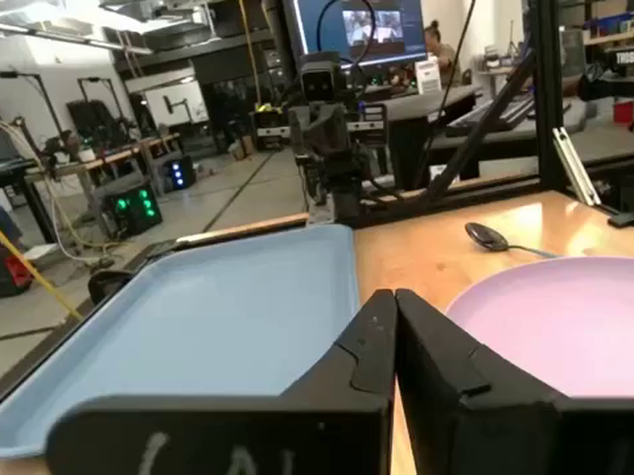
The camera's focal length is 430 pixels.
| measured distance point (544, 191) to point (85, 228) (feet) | 14.9 |
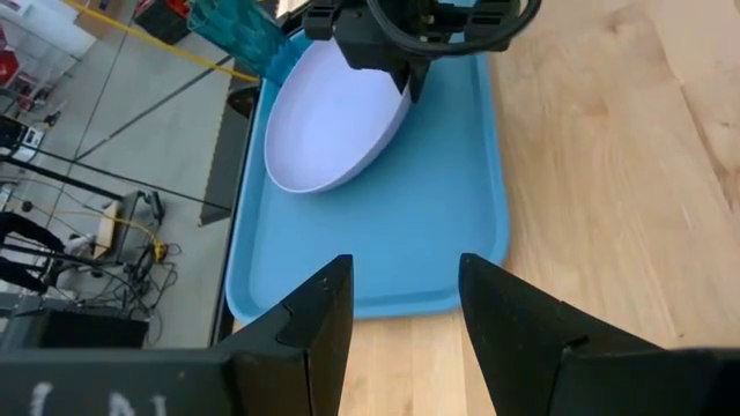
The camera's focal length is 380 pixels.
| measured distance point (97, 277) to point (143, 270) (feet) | 1.4 |
